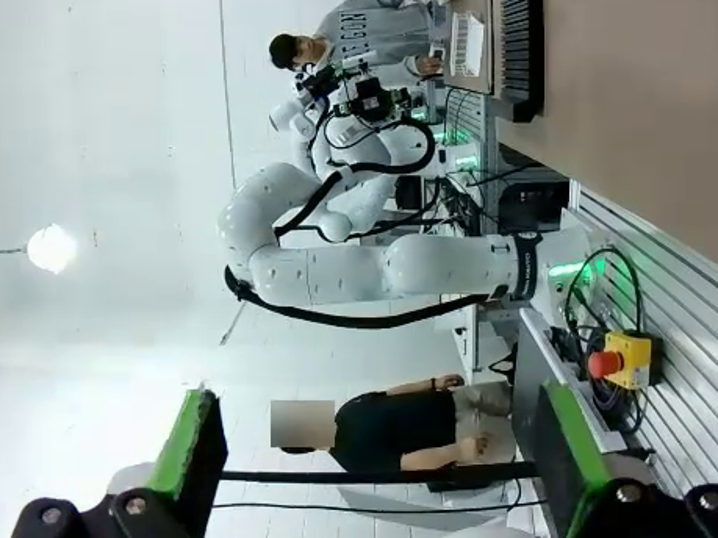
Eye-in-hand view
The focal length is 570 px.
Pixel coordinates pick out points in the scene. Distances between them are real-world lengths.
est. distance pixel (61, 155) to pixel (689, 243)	583.0 cm.
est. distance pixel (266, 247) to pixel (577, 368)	66.5 cm.
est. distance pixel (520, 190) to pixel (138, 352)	388.2 cm.
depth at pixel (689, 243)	43.4 cm.
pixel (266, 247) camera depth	107.7 cm.
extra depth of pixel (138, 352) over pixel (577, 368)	380.5 cm.
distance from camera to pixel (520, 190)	233.0 cm.
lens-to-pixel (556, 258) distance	100.3 cm.
